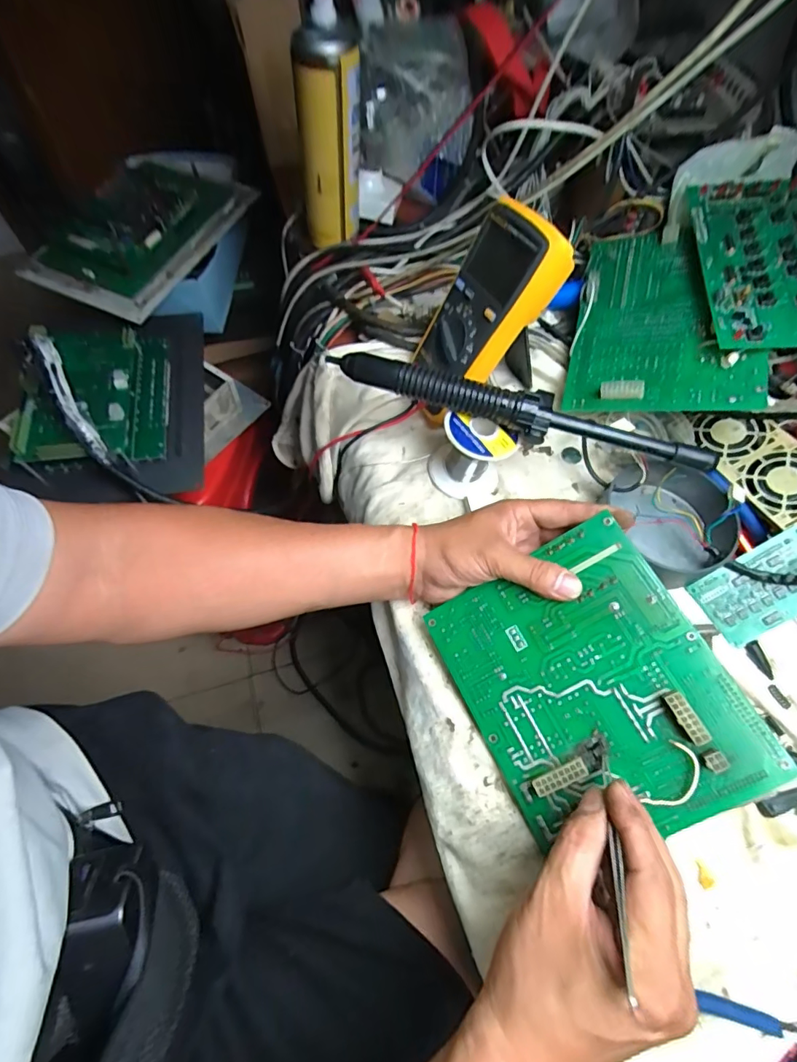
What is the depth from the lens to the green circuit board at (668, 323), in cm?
45.4
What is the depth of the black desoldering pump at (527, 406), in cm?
38.8
